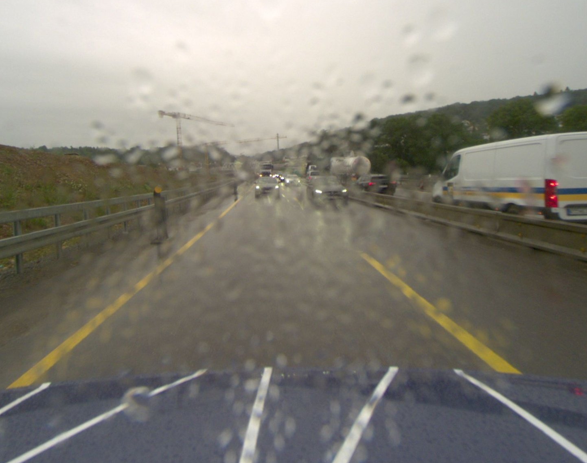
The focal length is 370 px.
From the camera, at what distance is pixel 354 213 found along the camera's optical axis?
52.0 feet

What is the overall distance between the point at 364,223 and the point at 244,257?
18.8 ft

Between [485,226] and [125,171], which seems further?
[125,171]

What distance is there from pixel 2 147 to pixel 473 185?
889 inches

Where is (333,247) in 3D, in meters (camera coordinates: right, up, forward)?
(0.89, -0.34, 8.86)

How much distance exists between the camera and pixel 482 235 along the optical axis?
366 inches

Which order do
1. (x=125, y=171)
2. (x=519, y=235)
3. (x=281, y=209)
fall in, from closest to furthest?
(x=519, y=235) → (x=281, y=209) → (x=125, y=171)

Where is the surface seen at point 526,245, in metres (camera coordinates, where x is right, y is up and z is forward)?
(4.65, -0.24, 7.89)

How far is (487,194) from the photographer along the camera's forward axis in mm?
9807

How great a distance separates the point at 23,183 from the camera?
16601 mm

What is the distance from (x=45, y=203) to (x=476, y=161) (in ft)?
55.7

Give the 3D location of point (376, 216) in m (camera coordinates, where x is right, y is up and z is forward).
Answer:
(3.11, 0.61, 14.49)

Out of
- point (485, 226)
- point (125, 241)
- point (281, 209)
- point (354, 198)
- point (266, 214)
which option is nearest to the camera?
point (485, 226)

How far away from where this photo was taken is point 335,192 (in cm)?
2043

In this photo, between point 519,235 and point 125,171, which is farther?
point 125,171

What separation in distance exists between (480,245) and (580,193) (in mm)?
2574

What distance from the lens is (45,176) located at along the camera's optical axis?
19.4 metres

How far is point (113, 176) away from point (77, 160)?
2927 mm

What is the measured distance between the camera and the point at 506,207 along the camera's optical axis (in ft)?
29.9

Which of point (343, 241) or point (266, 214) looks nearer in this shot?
point (343, 241)

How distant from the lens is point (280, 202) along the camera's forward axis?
22.4 m

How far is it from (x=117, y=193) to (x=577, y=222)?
23946mm

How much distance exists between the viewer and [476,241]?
934 cm
